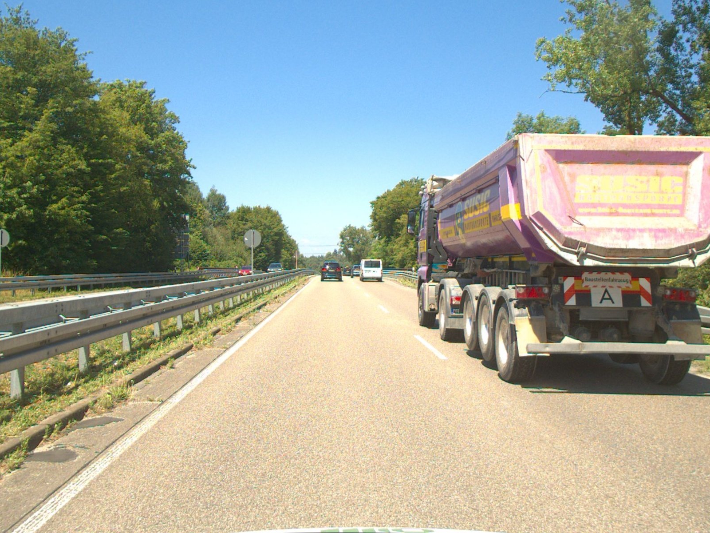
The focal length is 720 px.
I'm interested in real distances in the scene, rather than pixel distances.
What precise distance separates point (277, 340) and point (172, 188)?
45.4 m

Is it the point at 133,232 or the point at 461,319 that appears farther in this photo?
the point at 133,232

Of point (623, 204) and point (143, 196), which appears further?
point (143, 196)

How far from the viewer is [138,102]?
56034 mm

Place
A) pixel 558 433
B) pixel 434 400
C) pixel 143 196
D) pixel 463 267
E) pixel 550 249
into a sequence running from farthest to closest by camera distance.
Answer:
pixel 143 196
pixel 463 267
pixel 550 249
pixel 434 400
pixel 558 433

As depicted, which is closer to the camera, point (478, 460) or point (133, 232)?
point (478, 460)

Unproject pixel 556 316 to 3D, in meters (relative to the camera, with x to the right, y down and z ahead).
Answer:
(2.34, 0.55, 8.37)

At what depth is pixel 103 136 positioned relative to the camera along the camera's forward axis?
45650 mm

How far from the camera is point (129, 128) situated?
166 ft

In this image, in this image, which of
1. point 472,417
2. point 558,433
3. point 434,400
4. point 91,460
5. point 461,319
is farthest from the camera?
point 461,319

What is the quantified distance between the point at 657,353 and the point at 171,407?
524cm

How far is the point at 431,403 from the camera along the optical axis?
26.4 ft

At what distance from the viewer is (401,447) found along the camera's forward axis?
611cm

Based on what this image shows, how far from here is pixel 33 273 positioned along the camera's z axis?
122 feet

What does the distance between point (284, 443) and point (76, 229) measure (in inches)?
1500

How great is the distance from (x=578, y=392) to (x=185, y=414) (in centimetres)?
469

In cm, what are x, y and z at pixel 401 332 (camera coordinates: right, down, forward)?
(108, 145, 1663)

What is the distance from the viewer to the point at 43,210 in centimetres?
3864

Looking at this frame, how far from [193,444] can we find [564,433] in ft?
11.1

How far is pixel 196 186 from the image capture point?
194ft

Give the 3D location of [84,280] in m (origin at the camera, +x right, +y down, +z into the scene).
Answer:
(-16.42, 0.78, 43.23)

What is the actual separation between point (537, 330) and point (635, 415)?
4.47ft

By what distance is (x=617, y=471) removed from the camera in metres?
5.55
